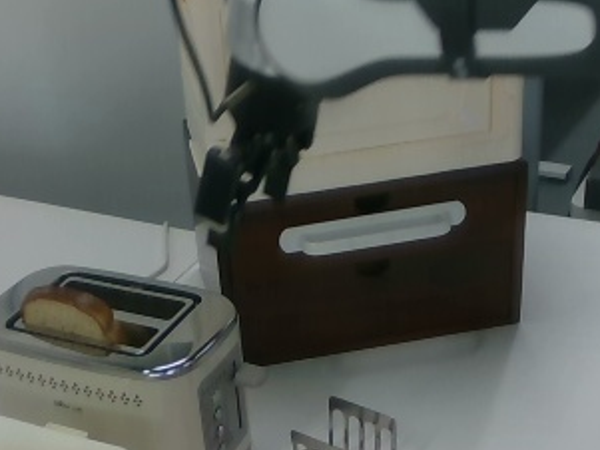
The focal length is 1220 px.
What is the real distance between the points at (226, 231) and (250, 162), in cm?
6.7
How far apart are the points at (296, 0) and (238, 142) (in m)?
0.230
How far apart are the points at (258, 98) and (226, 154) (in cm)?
4.9
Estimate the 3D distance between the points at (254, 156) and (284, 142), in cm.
4.3
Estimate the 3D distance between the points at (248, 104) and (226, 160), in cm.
4.5
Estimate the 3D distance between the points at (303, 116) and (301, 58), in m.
0.187
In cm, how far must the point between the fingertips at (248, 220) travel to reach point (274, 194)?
4.3
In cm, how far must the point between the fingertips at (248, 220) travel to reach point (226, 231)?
5.6
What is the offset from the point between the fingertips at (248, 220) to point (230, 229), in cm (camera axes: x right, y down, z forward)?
-1.5, 1.3, -5.3
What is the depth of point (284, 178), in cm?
105.3
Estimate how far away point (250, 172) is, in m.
0.972
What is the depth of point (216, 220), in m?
0.957
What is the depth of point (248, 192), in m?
0.968
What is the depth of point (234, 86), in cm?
92.8
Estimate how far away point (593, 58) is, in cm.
66.5
